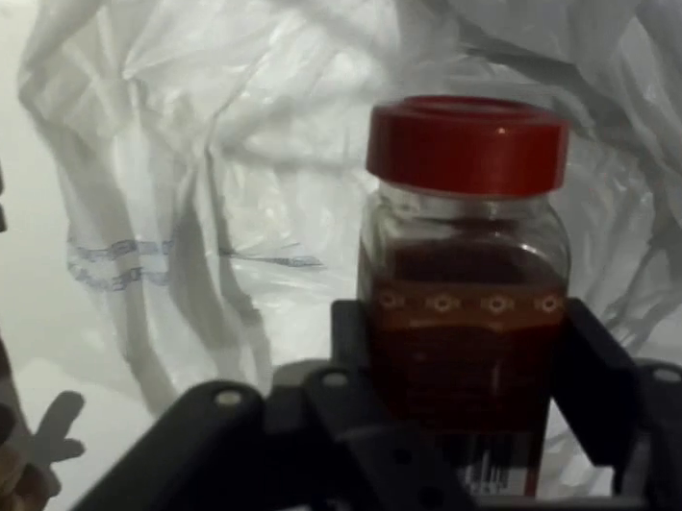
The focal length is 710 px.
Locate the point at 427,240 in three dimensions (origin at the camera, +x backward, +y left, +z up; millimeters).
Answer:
(-149, -18, 3)

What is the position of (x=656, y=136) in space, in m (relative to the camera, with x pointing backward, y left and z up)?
(-0.292, -0.130, 0.049)

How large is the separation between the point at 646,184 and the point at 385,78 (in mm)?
125

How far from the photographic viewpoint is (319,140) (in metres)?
0.312

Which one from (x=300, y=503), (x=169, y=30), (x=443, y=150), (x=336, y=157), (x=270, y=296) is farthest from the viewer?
(x=270, y=296)

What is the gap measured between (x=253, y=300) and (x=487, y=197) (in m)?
0.223

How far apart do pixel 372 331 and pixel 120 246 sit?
0.166 metres

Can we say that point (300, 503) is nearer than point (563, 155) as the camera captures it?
Yes

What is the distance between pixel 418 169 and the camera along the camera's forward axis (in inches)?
5.72

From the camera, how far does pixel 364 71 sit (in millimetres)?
298

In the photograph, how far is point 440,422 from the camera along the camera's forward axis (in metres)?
0.154

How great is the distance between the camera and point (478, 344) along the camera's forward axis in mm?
149

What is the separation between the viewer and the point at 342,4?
28.5 cm

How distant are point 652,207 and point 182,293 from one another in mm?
215

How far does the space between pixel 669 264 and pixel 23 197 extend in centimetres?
30.6

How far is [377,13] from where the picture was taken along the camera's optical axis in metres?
0.288

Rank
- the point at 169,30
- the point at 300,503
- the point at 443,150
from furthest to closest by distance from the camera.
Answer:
1. the point at 169,30
2. the point at 443,150
3. the point at 300,503

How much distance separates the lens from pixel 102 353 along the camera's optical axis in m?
0.375

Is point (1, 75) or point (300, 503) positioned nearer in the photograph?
point (300, 503)

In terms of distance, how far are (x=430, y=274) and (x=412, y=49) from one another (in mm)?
164

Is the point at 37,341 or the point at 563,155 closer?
the point at 563,155

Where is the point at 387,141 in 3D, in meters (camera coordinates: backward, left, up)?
(-0.149, -0.010, 0.024)

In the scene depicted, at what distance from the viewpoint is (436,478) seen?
9.2 cm
